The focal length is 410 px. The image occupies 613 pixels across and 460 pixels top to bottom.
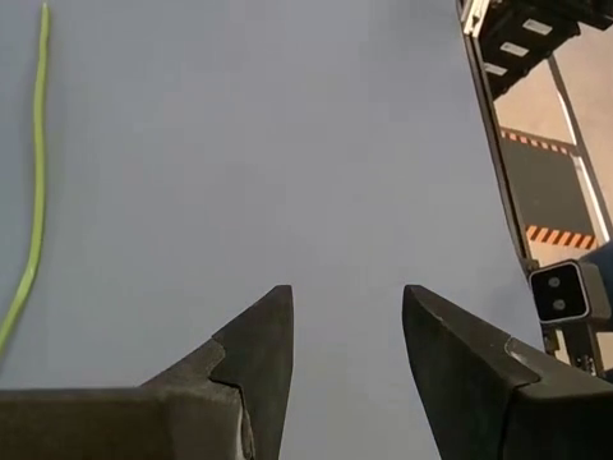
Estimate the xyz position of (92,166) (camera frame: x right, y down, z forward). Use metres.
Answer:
(-0.134, -0.040, 0.259)

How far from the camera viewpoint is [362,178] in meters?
0.336

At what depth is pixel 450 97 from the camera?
41.4 cm

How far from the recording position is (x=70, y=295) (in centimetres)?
22.9

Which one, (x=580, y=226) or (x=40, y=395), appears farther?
(x=580, y=226)

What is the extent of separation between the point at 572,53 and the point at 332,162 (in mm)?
2699

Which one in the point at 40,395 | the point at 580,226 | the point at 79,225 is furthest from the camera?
the point at 580,226

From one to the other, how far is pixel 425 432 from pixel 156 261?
0.210m

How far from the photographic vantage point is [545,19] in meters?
0.571

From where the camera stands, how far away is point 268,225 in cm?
29.0

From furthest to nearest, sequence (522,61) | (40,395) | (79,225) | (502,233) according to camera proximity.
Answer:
(522,61), (502,233), (79,225), (40,395)

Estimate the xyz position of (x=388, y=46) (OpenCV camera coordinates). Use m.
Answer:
(0.081, -0.181, 0.408)

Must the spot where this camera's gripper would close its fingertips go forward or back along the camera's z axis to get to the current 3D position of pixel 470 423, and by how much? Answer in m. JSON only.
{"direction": "back", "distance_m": 0.039}

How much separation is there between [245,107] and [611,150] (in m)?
2.425

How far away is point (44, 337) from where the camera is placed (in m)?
0.217

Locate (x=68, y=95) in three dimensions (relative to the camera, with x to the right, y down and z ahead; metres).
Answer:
(-0.156, -0.088, 0.270)

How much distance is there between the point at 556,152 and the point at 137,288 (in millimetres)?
2122

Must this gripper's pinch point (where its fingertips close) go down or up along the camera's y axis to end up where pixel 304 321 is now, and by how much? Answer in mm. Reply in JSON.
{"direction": "down", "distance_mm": 40}

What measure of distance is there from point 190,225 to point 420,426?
0.669 feet

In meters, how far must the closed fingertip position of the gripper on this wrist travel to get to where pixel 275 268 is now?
0.174

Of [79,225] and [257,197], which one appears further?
[257,197]

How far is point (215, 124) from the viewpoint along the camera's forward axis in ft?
0.993

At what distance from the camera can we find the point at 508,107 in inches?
74.84

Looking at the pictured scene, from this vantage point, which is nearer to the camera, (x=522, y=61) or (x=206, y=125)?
(x=206, y=125)

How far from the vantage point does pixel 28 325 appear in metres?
0.217

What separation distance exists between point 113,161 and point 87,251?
0.061 m

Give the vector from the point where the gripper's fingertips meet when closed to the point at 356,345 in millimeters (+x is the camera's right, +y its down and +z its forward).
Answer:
(23, 59, 172)
